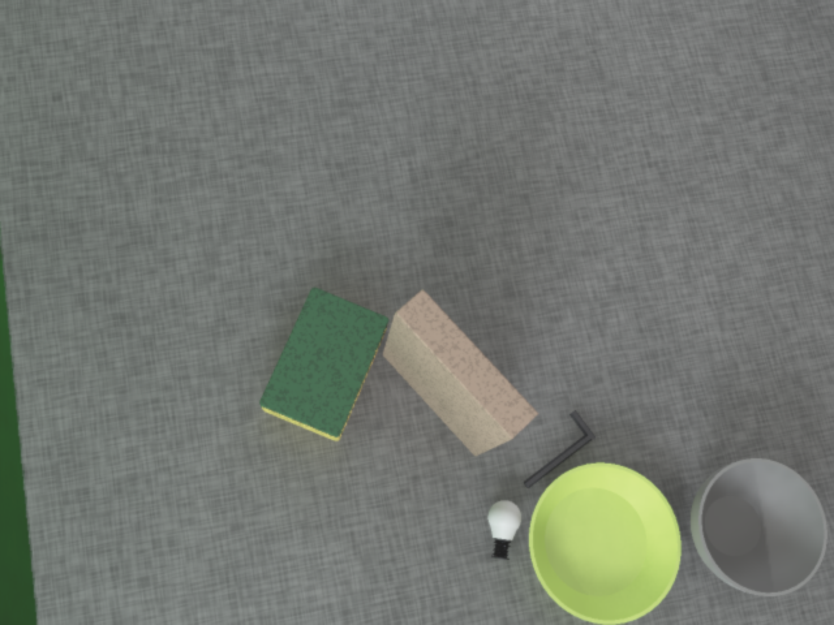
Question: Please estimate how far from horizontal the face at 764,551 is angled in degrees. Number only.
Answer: 43

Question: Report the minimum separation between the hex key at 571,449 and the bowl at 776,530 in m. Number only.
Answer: 0.081

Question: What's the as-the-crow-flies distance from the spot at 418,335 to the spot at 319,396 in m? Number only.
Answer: 0.120

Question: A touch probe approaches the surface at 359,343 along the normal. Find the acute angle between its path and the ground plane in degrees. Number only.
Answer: 90

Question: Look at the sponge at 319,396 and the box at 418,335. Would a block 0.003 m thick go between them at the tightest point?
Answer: yes

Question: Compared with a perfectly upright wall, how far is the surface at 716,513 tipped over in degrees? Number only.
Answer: 89

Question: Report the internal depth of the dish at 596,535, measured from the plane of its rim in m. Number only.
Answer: 0.022

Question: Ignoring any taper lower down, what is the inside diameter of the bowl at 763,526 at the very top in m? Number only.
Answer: 0.089

